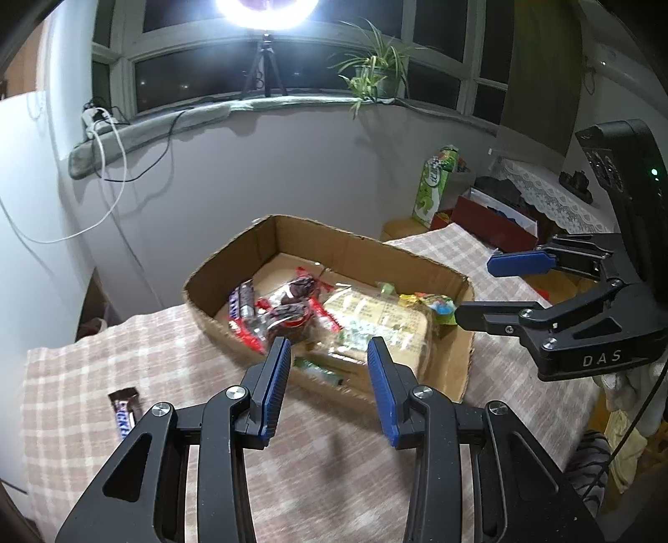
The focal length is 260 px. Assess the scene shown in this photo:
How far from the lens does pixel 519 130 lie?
816 millimetres

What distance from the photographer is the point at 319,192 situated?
71.7 cm

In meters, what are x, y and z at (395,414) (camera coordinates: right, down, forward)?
(0.021, 0.043, 0.070)

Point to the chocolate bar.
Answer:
[123, 414]

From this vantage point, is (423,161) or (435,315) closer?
(435,315)

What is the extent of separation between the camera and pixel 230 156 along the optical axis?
0.535 meters

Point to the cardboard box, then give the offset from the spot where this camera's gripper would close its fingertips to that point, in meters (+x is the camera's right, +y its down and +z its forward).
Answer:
(342, 247), offset (0.017, -0.072, 0.176)

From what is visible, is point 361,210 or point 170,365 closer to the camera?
point 170,365

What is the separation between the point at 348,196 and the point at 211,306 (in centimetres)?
61.8

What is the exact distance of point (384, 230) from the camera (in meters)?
0.931

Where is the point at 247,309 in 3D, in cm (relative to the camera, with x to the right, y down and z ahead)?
(-7.6, 2.9, 23.0)

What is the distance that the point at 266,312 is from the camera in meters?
0.200

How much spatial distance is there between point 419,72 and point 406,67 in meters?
0.126

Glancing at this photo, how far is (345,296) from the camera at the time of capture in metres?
0.247

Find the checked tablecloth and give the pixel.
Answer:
(84,376)

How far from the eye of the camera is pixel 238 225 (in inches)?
26.11

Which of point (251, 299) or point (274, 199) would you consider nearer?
point (251, 299)

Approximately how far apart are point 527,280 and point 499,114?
5.762 ft

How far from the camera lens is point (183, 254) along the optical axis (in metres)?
0.630

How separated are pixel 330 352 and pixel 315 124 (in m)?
0.585
